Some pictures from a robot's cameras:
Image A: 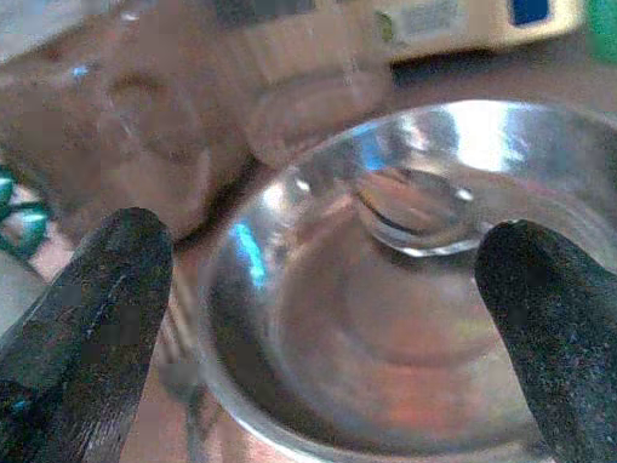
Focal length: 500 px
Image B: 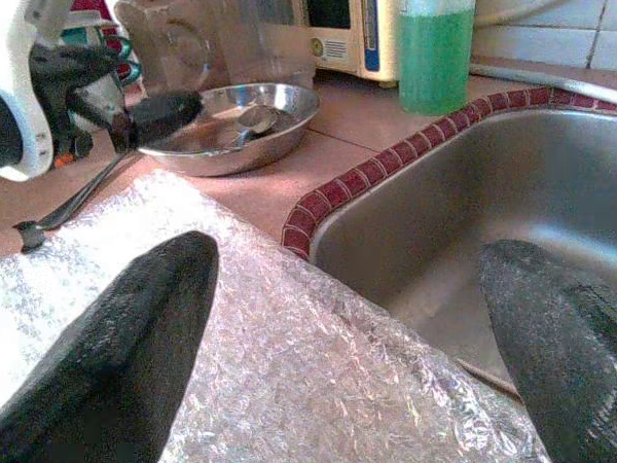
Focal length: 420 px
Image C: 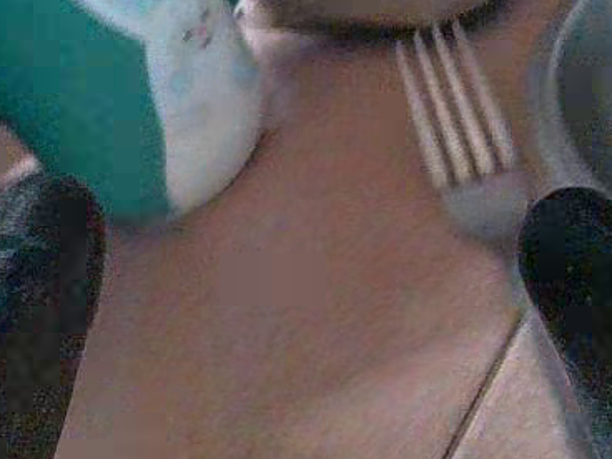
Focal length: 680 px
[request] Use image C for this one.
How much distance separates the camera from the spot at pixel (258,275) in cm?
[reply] Its depth is about 19.7 cm.
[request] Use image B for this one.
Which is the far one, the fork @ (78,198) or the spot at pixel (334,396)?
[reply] the fork @ (78,198)
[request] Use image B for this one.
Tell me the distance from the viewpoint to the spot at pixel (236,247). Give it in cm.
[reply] Maybe 21.3 cm.
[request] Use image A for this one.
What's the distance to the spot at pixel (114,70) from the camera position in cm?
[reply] The camera is 20.6 cm from the spot at pixel (114,70).
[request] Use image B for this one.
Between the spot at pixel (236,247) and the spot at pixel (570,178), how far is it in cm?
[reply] 34.4 cm
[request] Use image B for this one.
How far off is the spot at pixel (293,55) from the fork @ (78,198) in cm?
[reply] About 25.3 cm apart.
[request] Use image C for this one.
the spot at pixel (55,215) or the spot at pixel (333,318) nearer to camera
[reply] The spot at pixel (55,215) is closer to the camera.
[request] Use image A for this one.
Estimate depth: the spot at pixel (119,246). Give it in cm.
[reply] That's 8.1 cm.
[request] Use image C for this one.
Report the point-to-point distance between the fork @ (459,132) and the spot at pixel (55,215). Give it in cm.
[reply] Looks like 14.4 cm.
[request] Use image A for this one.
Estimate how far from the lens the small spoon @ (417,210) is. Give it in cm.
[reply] Its depth is about 19.8 cm.
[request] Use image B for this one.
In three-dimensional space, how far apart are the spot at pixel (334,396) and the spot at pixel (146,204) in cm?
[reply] Best guess: 18.6 cm.
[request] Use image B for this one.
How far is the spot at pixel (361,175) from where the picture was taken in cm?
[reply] 30.3 cm.
